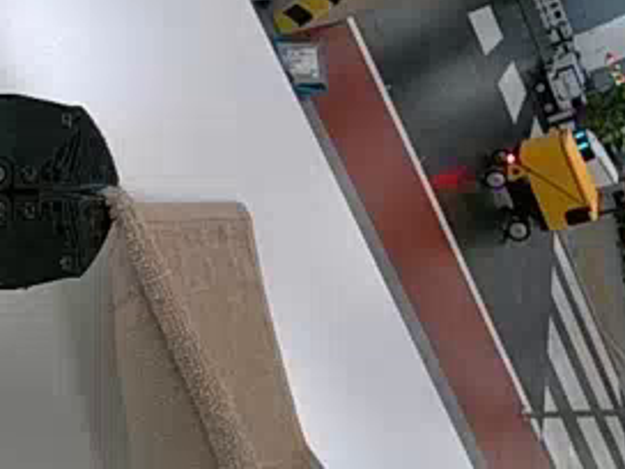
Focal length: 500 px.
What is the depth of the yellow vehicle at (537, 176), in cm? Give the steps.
Actual size ~ 75.7 cm
Opposite edges: (524, 143), (558, 229)
Size in pixels = sqrt((558 - 524)**2 + (229 - 143)**2) = 92 px
Depth = focal length * actual size / size in pixels = 500 * 75.7 / 92 = 411.4 cm
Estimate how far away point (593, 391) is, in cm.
511.7
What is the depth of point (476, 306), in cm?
337.5
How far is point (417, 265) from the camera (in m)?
2.82
